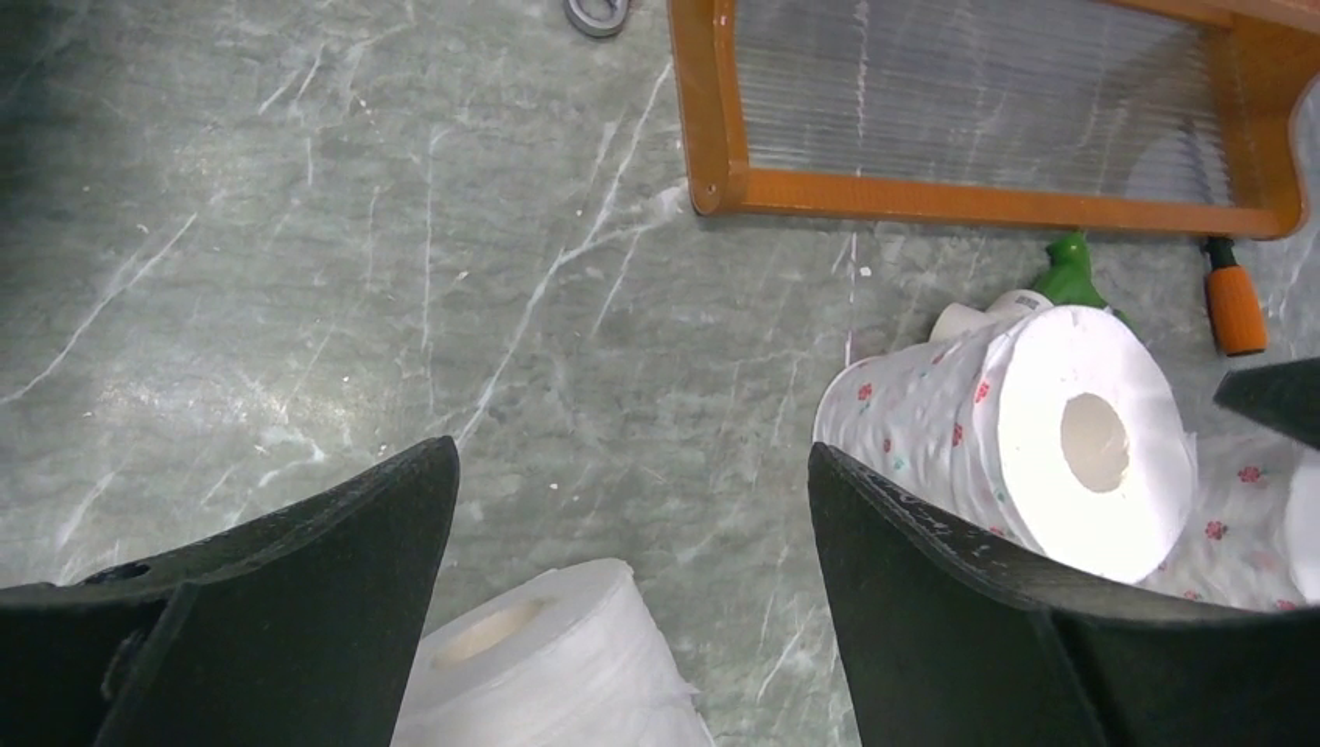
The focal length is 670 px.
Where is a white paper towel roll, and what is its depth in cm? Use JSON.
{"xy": [1015, 419], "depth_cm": 24.3}
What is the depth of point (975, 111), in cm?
42.3
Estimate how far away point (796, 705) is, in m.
0.32
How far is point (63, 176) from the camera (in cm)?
24.0
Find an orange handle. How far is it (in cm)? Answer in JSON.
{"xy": [1230, 294], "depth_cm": 47.9}
